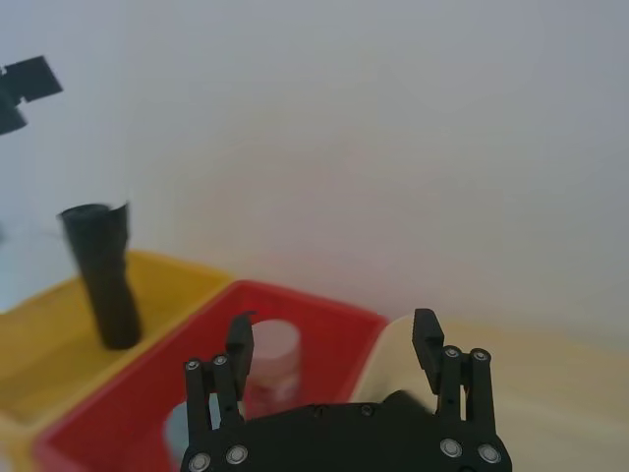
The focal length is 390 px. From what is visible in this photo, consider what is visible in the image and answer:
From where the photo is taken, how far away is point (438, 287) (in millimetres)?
436

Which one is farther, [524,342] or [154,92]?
[154,92]

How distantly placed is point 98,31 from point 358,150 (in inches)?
13.78

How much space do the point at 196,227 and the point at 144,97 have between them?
0.574ft

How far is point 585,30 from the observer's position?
296 millimetres

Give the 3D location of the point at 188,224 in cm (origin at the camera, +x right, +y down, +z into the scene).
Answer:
(-17.6, -1.6, 53.2)

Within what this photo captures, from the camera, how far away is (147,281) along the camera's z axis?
0.527 m

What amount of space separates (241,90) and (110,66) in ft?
0.616

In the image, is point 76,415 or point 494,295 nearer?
point 76,415

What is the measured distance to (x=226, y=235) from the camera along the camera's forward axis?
0.516 metres

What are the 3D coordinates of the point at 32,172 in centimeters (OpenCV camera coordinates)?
(-44.9, -10.1, 60.6)

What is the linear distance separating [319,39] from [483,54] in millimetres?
149

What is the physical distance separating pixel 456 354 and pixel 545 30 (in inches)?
11.54

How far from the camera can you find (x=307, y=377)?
0.392 metres

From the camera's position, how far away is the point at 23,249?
642mm

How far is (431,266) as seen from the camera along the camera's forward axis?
42.8cm

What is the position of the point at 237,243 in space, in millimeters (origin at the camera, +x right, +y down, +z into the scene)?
(-105, 10, 516)

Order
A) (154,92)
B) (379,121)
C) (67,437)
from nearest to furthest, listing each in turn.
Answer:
(67,437) → (379,121) → (154,92)

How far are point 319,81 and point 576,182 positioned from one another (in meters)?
0.256

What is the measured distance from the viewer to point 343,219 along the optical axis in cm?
44.3

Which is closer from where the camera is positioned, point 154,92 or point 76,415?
point 76,415

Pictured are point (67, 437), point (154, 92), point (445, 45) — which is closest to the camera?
point (67, 437)

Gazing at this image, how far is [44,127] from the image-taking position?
56.2 centimetres
